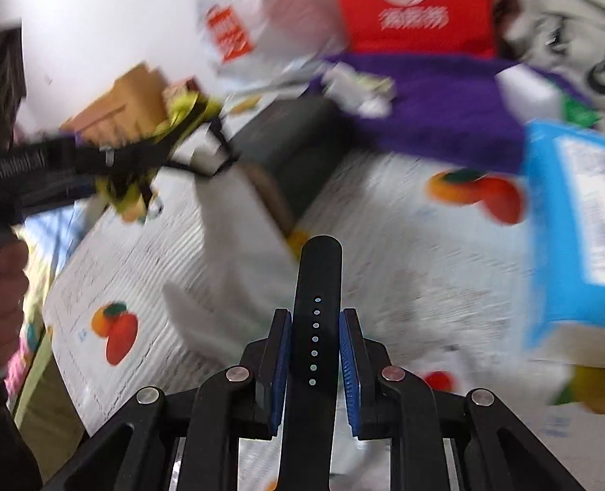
<question>Which one is deeper in the image, the black watch strap at <316, 300> or point <413, 120>?</question>
<answer>point <413, 120></answer>
<question>Between point <82, 382> and point <427, 278>, what's closest to the camera?</question>
<answer>point <427, 278></answer>
<question>Which is nearer to us in this shot, point <188, 376> or point <521, 261>?</question>
<answer>point <521, 261></answer>
<question>Which one is farther, camera-wise: point <431, 320> or point <175, 81>?</question>
<answer>point <175, 81></answer>
<question>Find the distance between point <175, 81> and the black watch strap at <316, 300>.</question>
<answer>95.7 centimetres</answer>
<question>What's the length of the vector from point <427, 278> to point <521, 261>?</question>
<answer>6.8 centimetres</answer>
<question>how far between point <82, 382> and point <431, 320></question>
<answer>30.2 centimetres</answer>
